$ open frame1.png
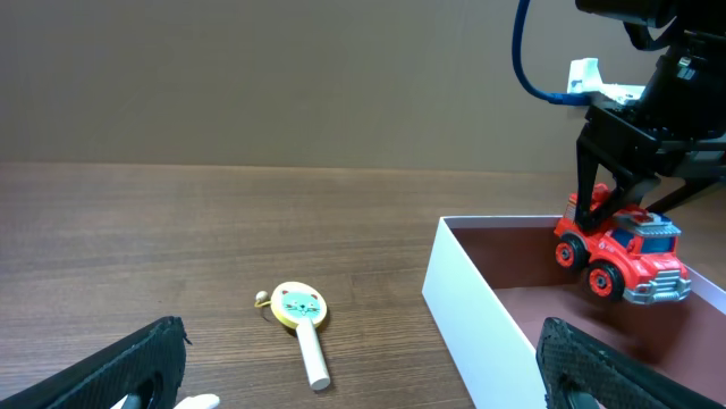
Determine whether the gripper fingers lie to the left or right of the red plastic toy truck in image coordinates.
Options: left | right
left
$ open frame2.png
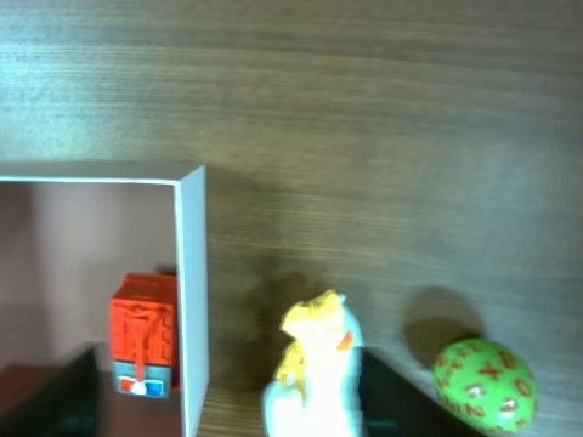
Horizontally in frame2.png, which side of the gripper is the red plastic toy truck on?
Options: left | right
left
